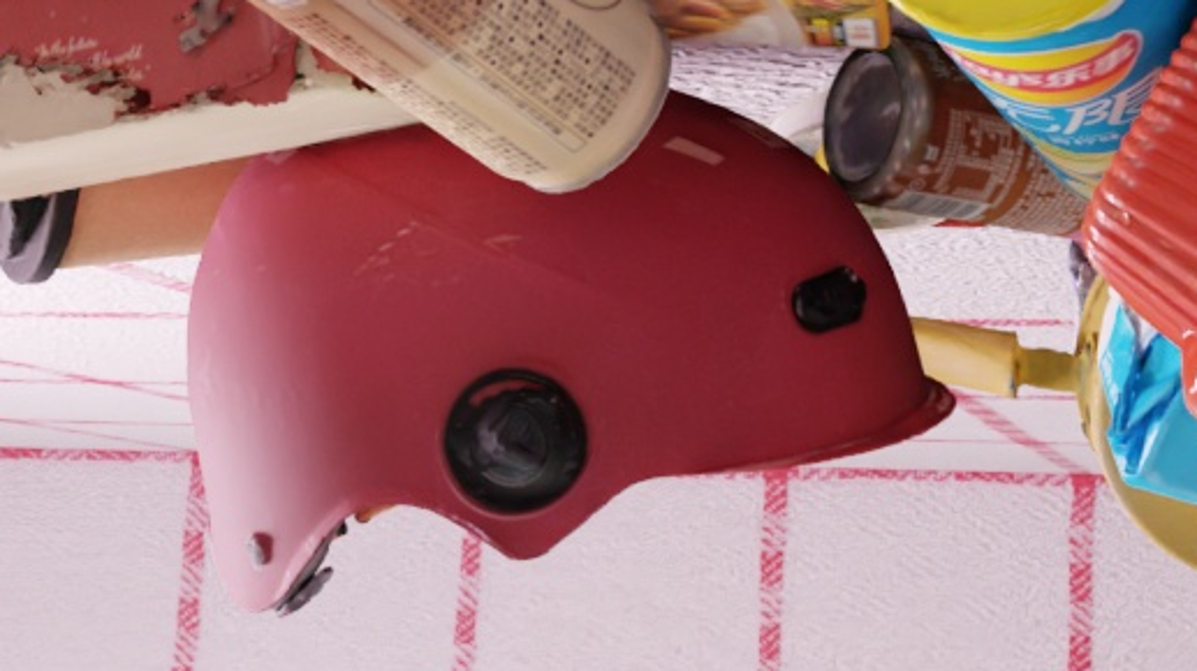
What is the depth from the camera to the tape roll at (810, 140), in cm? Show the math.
Opposite edges: (791, 104), (918, 231)
Physical size parallel to the image plane ~ 6.7 cm
Size in the image = sqrt((918 - 791)**2 + (231 - 104)**2) = 180 px
Focal length ~ 2120 px
Distance from the camera = focal length * physical size / size in the image = 2120 * 6.7 / 180 = 78.9 cm
